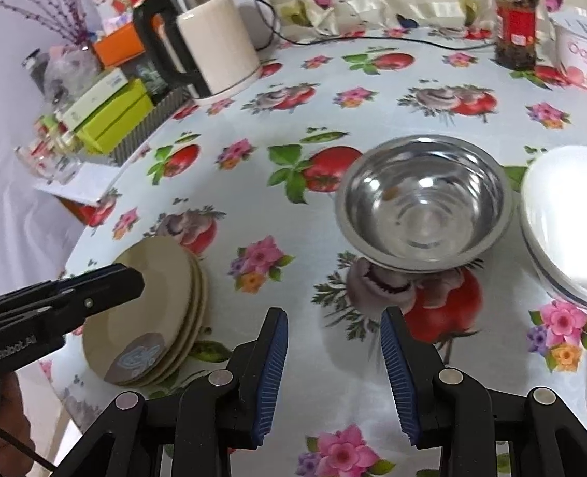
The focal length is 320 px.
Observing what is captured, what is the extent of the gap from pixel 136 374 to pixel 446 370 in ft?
0.747

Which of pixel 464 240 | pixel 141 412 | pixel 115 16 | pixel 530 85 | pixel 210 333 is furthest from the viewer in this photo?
pixel 115 16

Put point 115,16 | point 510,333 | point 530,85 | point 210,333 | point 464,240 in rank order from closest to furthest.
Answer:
point 510,333 → point 464,240 → point 210,333 → point 530,85 → point 115,16

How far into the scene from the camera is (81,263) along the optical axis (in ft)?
1.312

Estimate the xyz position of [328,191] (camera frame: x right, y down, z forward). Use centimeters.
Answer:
(3.3, -4.4, 29.5)

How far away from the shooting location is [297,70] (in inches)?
19.49

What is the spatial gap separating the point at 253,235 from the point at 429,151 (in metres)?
0.173

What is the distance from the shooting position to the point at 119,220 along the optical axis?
41.5 centimetres

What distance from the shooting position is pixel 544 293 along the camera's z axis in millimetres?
167

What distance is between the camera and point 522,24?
0.258m

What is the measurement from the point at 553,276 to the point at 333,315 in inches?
5.85

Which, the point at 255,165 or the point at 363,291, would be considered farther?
the point at 255,165

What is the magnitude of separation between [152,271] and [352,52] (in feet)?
1.523

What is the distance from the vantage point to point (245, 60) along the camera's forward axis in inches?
19.59

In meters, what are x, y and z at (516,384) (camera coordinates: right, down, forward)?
(0.134, 0.092, 0.145)

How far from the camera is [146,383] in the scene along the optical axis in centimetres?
22.0

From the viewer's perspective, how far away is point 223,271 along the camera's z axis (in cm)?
28.5

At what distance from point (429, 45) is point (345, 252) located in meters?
0.415

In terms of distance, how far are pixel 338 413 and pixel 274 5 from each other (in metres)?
0.663

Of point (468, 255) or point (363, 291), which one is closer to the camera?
point (468, 255)

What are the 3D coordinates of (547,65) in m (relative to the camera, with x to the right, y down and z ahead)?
(0.367, -0.259, 0.305)

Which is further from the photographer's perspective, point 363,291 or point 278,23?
point 278,23

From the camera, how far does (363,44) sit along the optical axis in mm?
490
